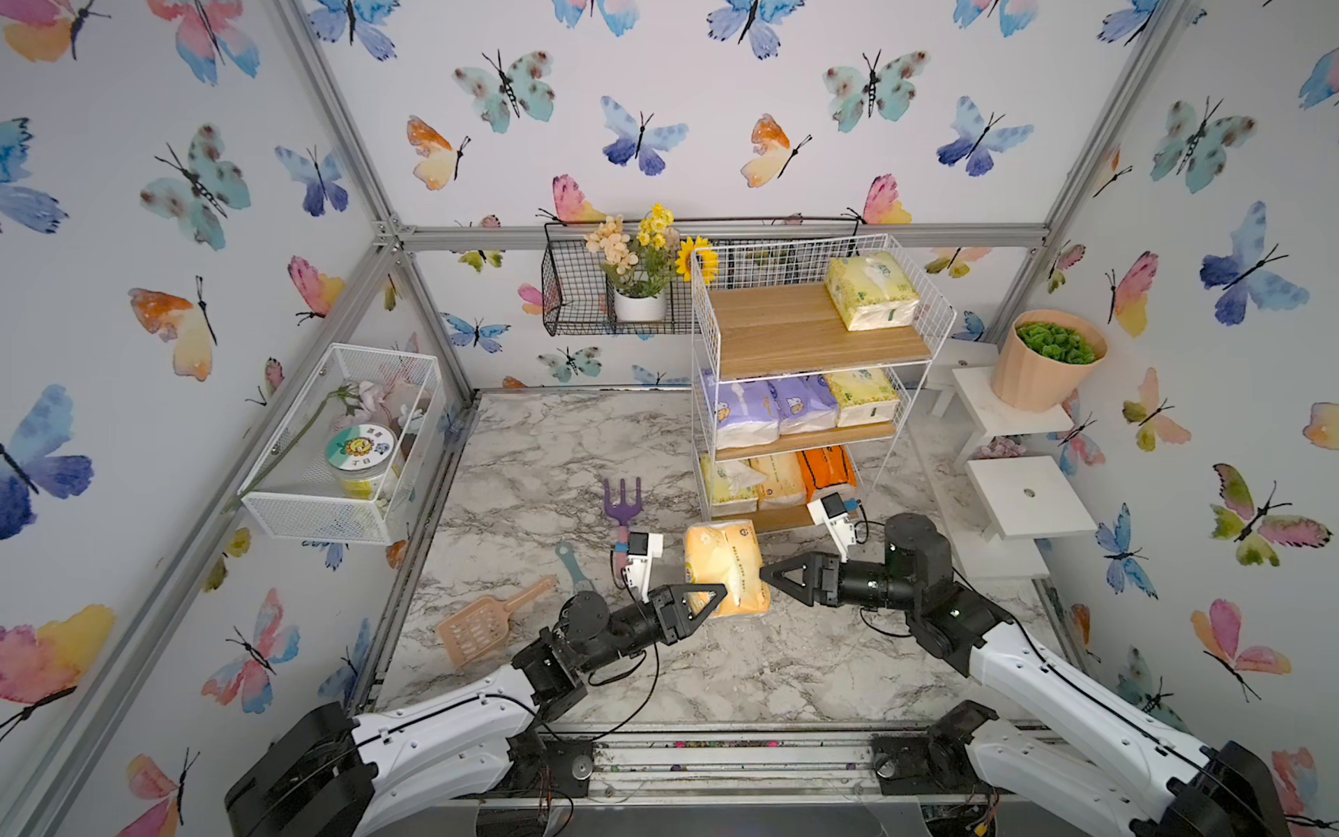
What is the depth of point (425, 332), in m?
1.082
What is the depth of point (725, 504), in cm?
97.5
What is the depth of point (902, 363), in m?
0.714
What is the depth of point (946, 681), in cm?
83.0
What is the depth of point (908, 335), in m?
0.735
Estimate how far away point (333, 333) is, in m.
0.766
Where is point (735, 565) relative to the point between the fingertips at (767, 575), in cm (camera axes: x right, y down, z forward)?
-4.7, -2.0, -2.8
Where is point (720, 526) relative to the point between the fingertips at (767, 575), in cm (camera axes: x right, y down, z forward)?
-6.4, -6.6, -0.1
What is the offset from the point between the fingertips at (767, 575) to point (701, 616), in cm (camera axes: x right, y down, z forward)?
-9.1, 4.0, -5.0
